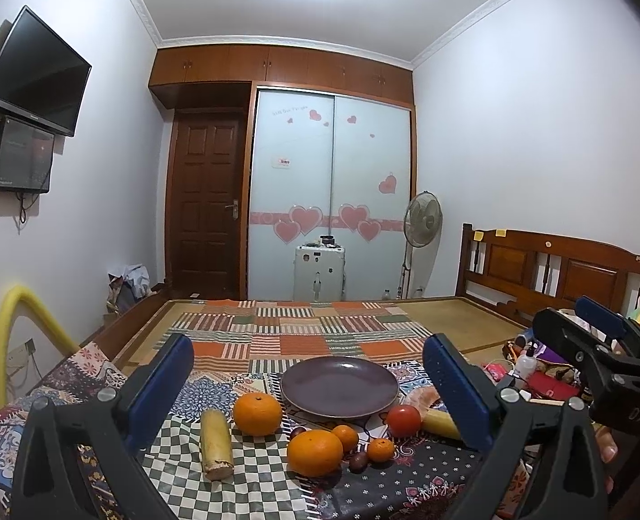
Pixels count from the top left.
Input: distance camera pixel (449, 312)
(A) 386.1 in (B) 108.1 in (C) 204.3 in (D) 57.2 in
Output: (D) 57.2 in
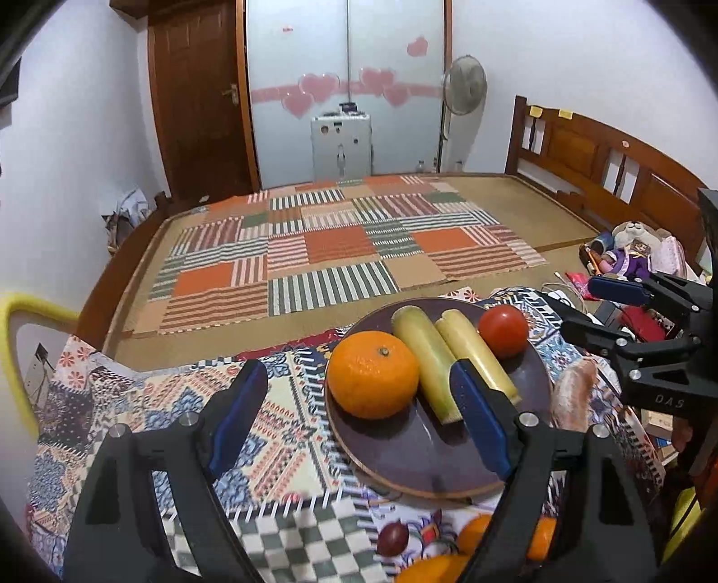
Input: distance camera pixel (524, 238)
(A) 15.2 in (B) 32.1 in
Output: (B) 32.1 in
